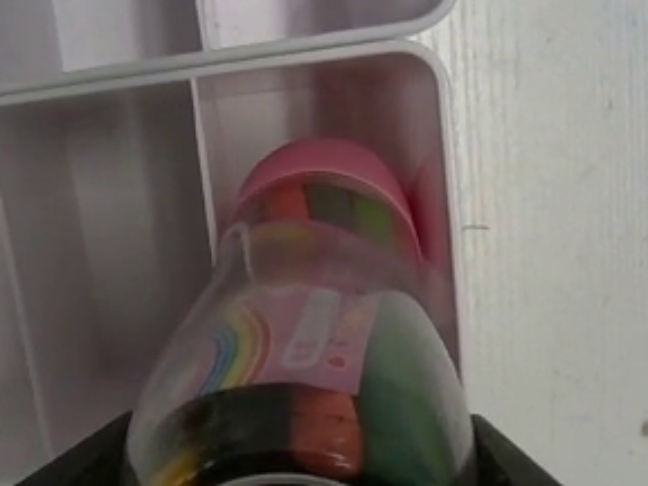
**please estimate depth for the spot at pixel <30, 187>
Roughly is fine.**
9 in

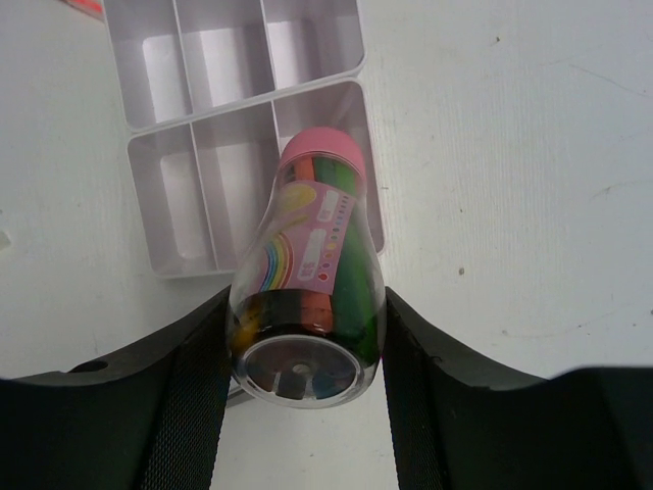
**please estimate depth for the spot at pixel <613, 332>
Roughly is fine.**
15 in

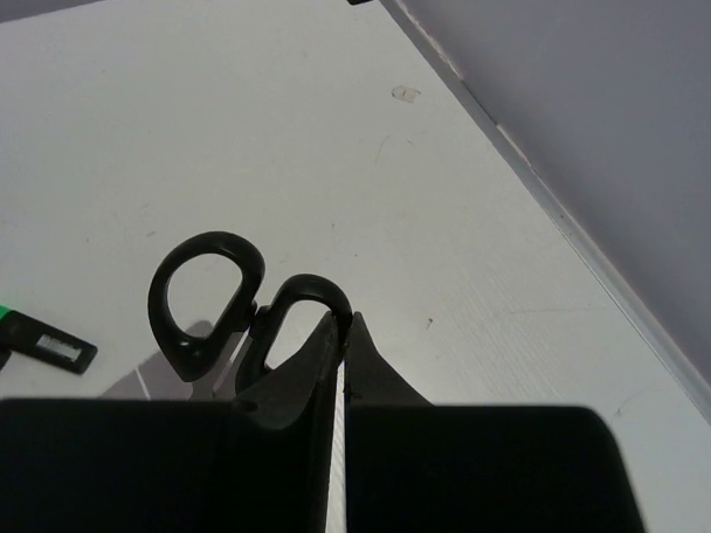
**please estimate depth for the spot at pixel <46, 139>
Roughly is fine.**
18 in

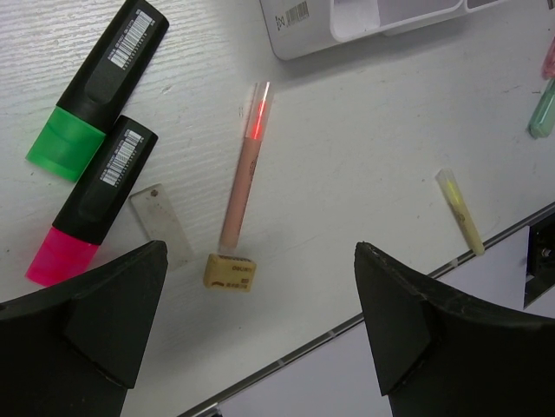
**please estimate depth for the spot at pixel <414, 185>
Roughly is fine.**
12 in

